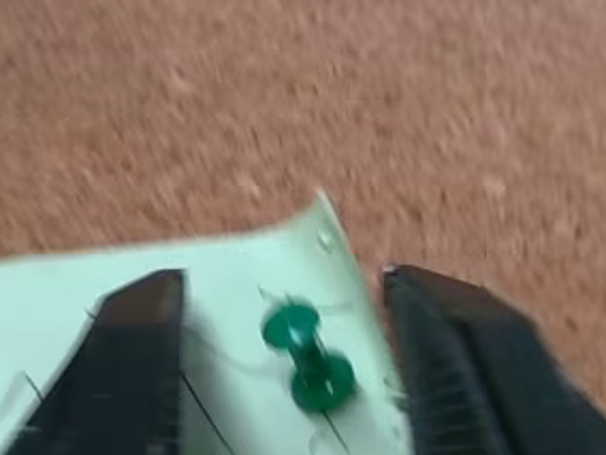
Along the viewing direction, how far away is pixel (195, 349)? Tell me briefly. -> Maybe 10.5 cm.
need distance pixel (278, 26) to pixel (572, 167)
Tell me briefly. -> Estimated: 5.5 cm.
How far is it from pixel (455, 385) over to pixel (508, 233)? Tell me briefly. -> I'd say 4.7 cm.
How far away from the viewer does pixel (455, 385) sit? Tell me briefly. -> 7.9 cm, roughly.
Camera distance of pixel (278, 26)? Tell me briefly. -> Depth: 15.0 cm.
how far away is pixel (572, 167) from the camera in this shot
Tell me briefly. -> Roughly 13.0 cm.
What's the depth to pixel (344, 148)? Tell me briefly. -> It's roughly 13.1 cm from the lens.
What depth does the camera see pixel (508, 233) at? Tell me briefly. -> That's 12.1 cm.
